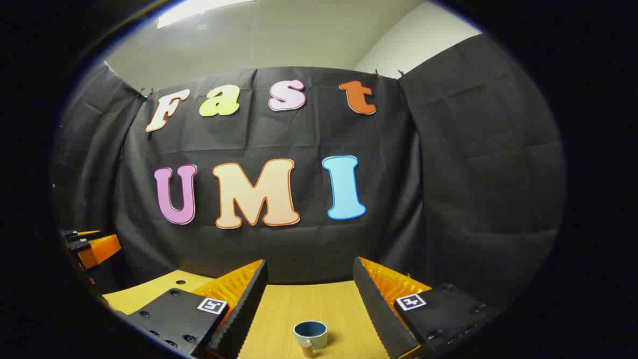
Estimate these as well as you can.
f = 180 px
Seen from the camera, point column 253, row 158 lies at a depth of 72.9 cm.
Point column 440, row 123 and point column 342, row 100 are 57.1 cm apart.
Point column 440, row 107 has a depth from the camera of 68.9 cm.
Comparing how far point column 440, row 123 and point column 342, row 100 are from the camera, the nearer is point column 440, row 123.
